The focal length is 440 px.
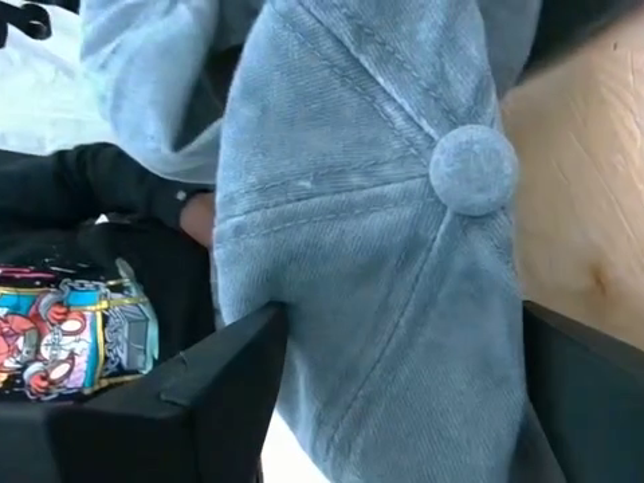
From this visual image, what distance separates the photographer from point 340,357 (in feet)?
0.335

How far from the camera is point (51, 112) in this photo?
2.048m

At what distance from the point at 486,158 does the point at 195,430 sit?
7.2 centimetres

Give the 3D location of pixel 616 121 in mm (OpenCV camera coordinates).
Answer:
(110, -45, 153)

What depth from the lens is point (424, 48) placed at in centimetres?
9.8

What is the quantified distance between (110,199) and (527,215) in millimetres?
654

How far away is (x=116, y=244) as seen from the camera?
637 millimetres

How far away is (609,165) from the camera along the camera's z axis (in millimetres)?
154

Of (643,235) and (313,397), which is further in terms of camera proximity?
(643,235)

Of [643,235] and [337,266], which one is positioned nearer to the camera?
[337,266]

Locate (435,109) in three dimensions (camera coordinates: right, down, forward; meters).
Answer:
(0.026, -0.030, 0.096)

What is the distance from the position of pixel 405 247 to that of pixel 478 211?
0.018m

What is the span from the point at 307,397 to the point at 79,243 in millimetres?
622

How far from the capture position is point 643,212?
0.145 metres

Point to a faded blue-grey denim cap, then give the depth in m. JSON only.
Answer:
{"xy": [379, 269], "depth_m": 0.099}

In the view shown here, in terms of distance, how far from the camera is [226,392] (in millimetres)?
71

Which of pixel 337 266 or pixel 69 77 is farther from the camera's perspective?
pixel 69 77

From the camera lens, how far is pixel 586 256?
160mm
